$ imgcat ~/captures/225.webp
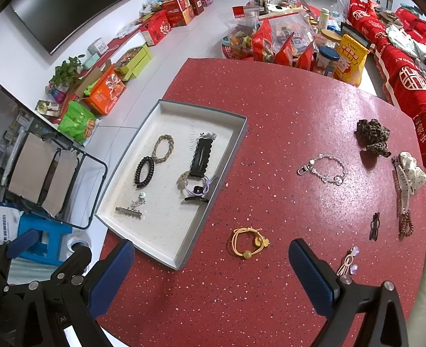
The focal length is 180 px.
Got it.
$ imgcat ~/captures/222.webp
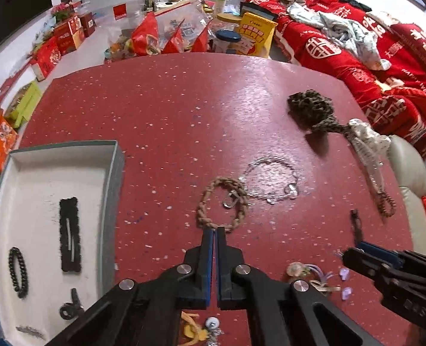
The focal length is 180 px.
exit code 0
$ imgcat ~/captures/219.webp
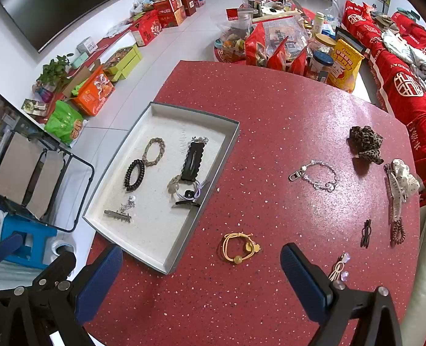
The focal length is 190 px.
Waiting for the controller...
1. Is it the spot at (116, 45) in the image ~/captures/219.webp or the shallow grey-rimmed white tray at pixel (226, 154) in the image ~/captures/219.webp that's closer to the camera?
Should be the shallow grey-rimmed white tray at pixel (226, 154) in the image ~/captures/219.webp.
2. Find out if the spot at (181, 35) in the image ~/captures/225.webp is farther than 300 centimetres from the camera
No.
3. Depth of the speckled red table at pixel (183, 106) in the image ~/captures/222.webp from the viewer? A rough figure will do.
25 centimetres or so.
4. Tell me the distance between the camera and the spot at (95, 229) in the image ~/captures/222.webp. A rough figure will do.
Roughly 16 centimetres from the viewpoint.
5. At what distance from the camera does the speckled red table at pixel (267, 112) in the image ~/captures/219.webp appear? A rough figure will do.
Around 39 centimetres.
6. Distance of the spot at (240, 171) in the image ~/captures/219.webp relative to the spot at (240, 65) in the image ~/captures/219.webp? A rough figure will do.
My estimate is 33 centimetres.
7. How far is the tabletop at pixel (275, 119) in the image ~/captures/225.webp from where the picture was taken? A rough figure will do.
Depth: 36 centimetres.
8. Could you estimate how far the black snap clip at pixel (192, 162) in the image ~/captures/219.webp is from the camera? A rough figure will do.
34 centimetres, roughly.
